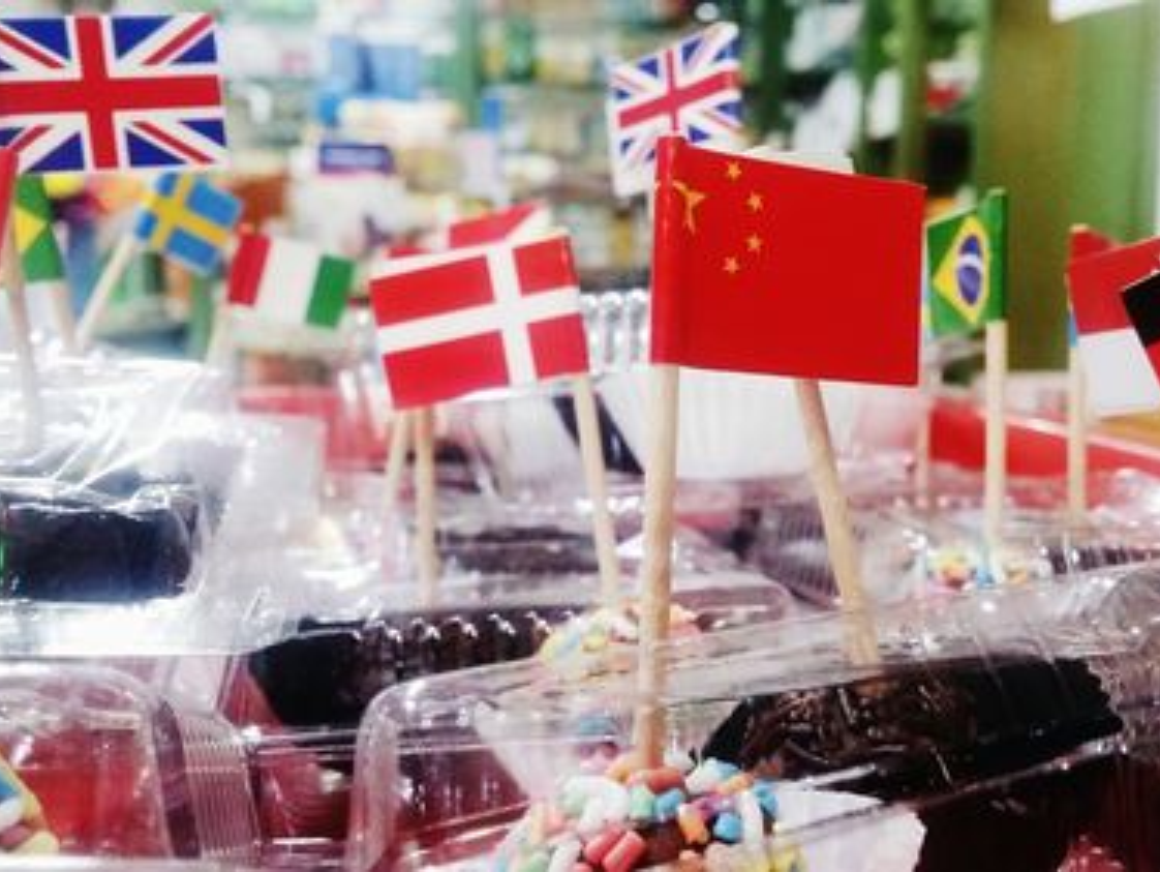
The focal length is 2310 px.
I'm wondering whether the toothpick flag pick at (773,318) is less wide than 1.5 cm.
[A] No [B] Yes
A
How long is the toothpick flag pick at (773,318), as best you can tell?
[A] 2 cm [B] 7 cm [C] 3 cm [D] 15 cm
B
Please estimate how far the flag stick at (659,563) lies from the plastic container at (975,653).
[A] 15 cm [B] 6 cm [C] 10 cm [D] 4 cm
D
